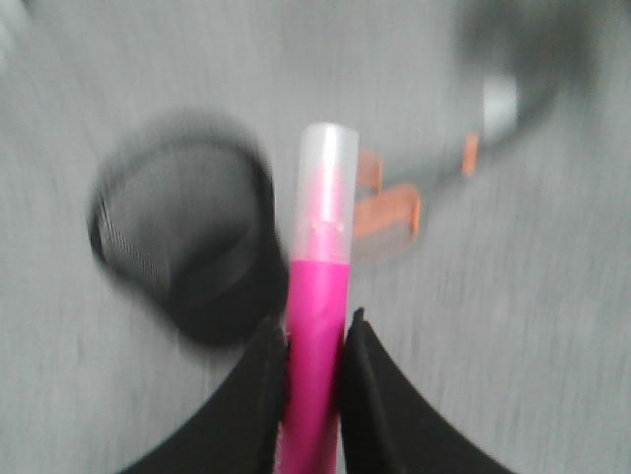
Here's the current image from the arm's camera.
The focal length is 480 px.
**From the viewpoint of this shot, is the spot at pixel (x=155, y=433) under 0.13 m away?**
no

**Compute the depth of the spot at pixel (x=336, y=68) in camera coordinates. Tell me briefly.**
From the lens, the spot at pixel (x=336, y=68) is about 0.393 m away.

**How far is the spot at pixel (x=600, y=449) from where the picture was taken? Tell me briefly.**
The depth of the spot at pixel (x=600, y=449) is 0.245 m.

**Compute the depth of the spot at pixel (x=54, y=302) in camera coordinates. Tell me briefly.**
From the lens, the spot at pixel (x=54, y=302) is about 0.315 m away.

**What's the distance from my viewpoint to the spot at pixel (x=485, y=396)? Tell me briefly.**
The spot at pixel (x=485, y=396) sits 0.262 m from the camera.

